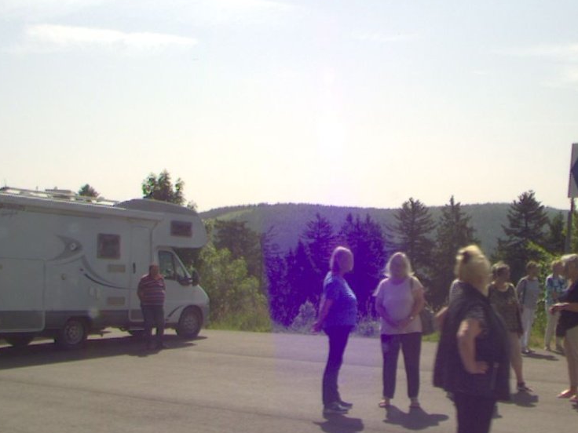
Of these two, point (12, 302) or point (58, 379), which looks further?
point (12, 302)

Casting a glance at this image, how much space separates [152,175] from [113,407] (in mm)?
16673

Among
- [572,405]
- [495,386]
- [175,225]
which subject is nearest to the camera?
[495,386]

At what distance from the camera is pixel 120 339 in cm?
1779

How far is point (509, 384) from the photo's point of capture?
15.5ft

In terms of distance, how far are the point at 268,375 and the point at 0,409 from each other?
399cm

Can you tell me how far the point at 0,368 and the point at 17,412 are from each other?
176 inches

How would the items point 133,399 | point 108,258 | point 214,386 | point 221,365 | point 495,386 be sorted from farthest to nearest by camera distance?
point 108,258 → point 221,365 → point 214,386 → point 133,399 → point 495,386

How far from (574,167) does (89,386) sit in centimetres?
1230

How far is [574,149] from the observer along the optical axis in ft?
58.3

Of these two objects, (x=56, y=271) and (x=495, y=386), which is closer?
(x=495, y=386)

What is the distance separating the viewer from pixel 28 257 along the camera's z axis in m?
14.5

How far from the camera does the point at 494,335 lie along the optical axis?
4730 mm

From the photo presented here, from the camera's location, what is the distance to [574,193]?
57.7 ft

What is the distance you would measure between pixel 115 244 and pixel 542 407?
11.5 metres

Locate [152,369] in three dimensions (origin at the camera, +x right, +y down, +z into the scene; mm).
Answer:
(-2168, 2351, 12316)

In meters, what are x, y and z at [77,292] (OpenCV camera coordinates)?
(-4.12, 1.45, 15.30)

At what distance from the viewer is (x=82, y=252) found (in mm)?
15477

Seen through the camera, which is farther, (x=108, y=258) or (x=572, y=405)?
(x=108, y=258)

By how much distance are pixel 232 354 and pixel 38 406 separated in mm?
5920

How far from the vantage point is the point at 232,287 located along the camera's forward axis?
33184 mm

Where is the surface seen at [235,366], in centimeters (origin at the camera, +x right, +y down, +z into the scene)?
(-85, 236, 1243)

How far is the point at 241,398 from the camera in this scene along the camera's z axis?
9.38m
